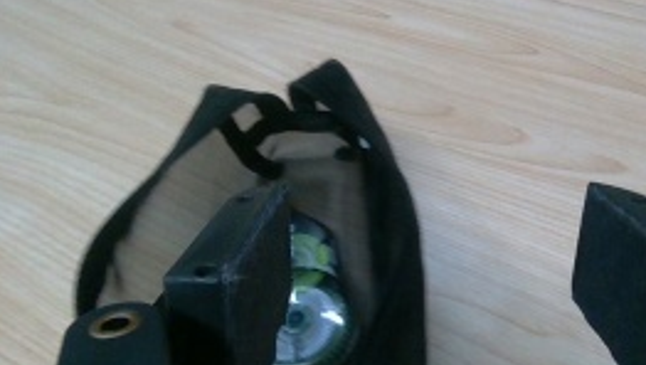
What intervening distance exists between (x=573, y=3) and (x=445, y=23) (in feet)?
0.262

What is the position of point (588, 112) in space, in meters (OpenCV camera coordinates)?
(0.138, -0.037, 0.267)

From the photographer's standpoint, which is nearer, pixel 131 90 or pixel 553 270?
pixel 553 270

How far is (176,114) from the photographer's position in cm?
33.3

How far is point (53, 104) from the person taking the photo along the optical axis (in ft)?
1.191

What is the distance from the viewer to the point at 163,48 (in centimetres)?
37.6

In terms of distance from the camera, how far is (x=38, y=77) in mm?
385

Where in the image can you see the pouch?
(395, 210)

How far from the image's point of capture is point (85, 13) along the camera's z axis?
1.385ft

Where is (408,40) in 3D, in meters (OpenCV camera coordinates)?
(0.053, -0.087, 0.329)

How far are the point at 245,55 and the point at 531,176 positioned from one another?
19.7 centimetres

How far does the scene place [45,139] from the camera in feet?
1.130

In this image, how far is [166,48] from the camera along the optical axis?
375 mm

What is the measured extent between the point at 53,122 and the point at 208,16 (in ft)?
0.403

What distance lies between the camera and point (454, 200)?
25.3 centimetres

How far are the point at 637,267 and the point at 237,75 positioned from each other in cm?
29.5

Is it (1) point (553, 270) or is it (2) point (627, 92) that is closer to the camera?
(1) point (553, 270)

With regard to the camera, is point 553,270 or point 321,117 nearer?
point 553,270
